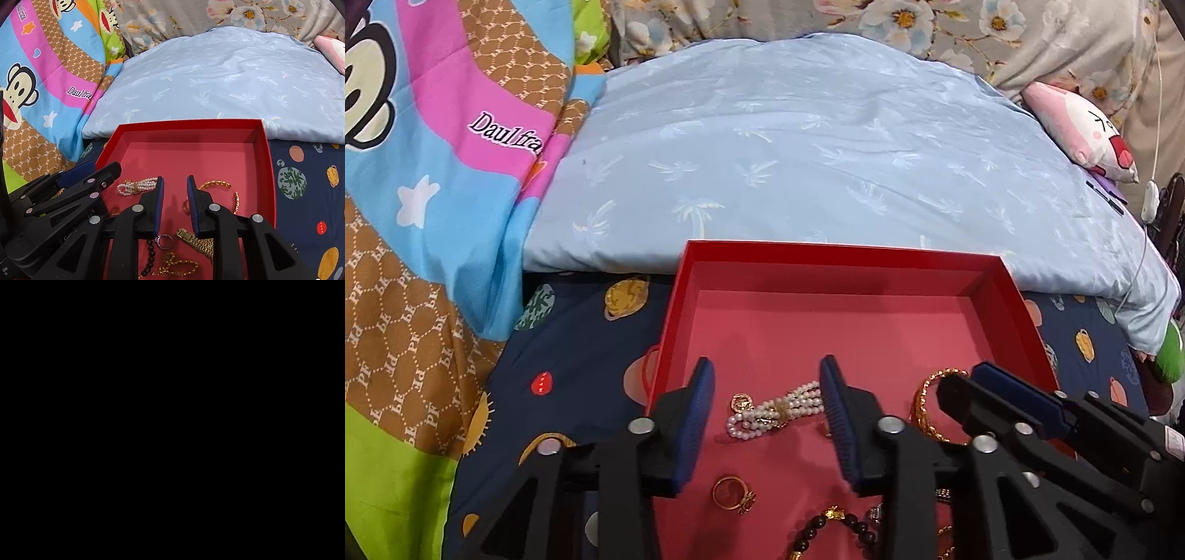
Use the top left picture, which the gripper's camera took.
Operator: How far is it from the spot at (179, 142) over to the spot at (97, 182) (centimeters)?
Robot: approx. 15.7 centimeters
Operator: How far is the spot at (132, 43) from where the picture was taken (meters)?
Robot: approx. 0.796 meters
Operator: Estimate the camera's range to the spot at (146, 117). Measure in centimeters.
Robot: approx. 26.7 centimeters
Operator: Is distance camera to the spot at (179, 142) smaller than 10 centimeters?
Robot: no
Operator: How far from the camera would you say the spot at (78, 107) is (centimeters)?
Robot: approx. 35.5 centimeters
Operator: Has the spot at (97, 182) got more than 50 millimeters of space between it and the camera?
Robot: yes
